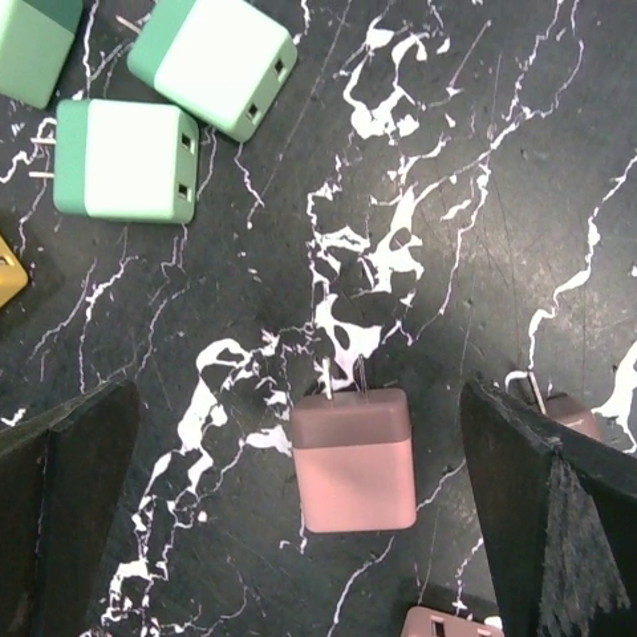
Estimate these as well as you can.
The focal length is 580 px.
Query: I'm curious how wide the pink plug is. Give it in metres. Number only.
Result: 0.040
